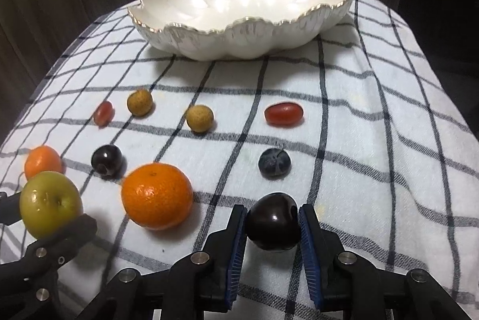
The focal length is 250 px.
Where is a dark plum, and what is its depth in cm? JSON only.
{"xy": [273, 222], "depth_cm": 10.4}
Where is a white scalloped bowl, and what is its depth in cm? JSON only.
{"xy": [245, 39], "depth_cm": 18.8}
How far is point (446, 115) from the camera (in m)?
0.187
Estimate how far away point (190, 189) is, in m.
0.144
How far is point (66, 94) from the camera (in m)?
0.247
